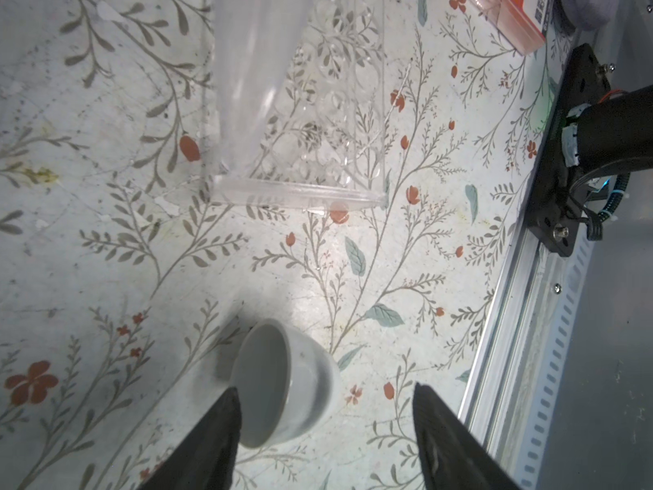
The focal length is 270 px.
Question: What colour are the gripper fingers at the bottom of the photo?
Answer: Black

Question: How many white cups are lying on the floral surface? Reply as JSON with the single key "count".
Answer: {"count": 1}

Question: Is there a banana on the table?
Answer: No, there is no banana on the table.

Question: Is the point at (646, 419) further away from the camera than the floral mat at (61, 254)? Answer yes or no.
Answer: Yes.

